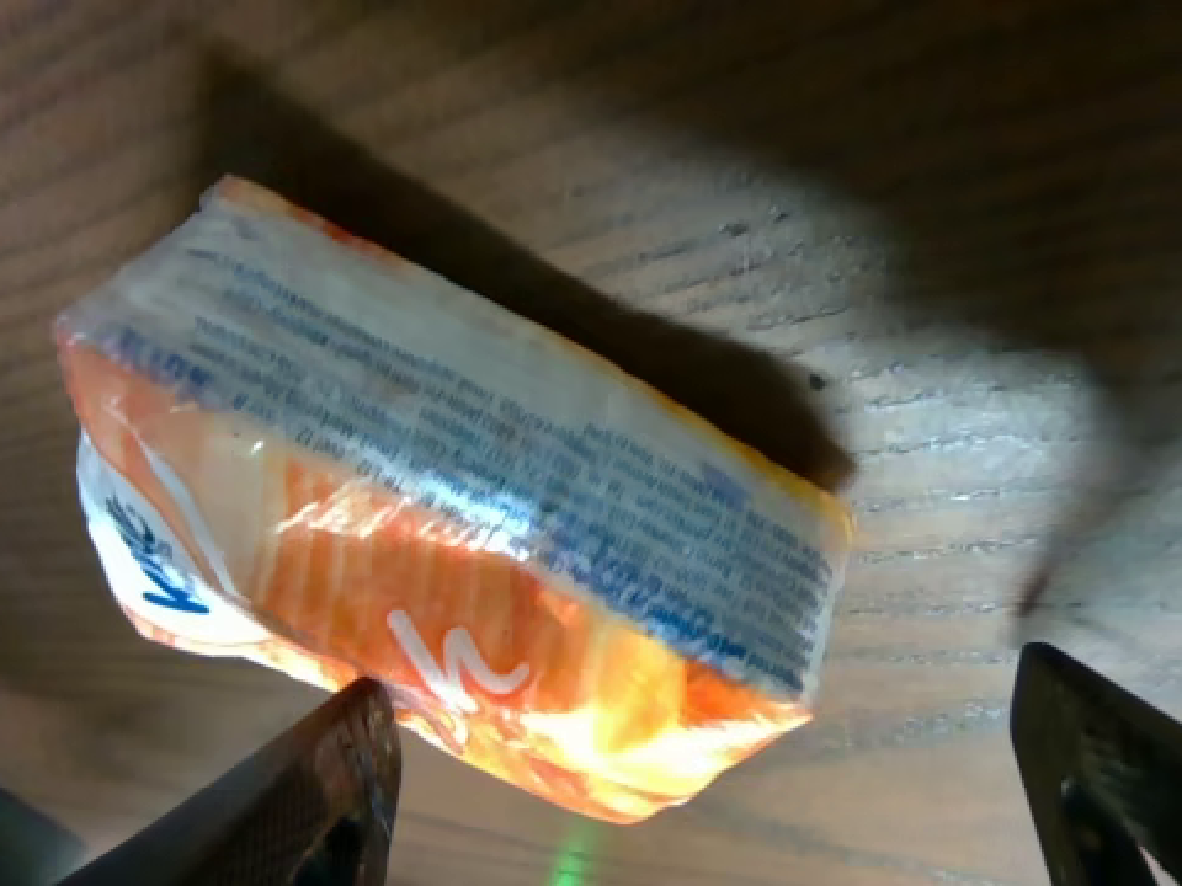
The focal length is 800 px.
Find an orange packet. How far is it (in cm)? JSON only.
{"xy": [444, 520], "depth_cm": 7.1}
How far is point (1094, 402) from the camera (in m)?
0.074
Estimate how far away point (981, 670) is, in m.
0.105
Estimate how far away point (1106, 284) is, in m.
0.067
